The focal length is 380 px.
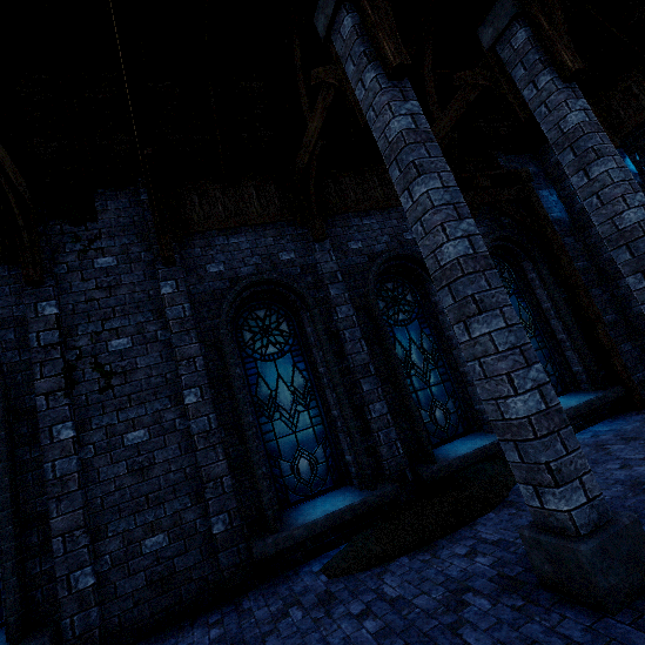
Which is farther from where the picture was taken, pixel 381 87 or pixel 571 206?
pixel 571 206

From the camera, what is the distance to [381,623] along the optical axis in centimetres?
396

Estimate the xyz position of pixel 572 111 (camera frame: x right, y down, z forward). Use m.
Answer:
(3.59, -3.05, 5.39)

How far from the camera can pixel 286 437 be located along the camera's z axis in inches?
270

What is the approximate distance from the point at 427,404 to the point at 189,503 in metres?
4.80

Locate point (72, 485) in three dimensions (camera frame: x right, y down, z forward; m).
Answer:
(-3.53, 2.29, 5.30)

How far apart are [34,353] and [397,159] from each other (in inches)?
232

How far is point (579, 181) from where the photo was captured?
5.50m

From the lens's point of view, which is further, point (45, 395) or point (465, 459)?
point (465, 459)

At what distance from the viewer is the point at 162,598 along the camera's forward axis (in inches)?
210

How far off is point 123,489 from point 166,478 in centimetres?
58

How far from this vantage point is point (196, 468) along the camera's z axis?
233 inches

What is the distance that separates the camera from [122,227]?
6.61 m

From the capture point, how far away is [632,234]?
5.08 metres

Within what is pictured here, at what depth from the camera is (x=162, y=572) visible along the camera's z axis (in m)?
5.42

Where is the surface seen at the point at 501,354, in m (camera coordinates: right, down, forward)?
(1.70, 0.29, 3.68)

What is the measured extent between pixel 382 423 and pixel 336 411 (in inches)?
35.3

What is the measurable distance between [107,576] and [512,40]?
9910 millimetres

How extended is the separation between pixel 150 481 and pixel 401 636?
12.8 ft

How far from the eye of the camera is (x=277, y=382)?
7.09m

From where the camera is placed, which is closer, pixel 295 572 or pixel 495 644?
pixel 495 644

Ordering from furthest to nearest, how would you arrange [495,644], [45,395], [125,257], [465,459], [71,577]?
[465,459]
[125,257]
[45,395]
[71,577]
[495,644]

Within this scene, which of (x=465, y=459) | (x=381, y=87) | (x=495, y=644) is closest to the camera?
(x=495, y=644)
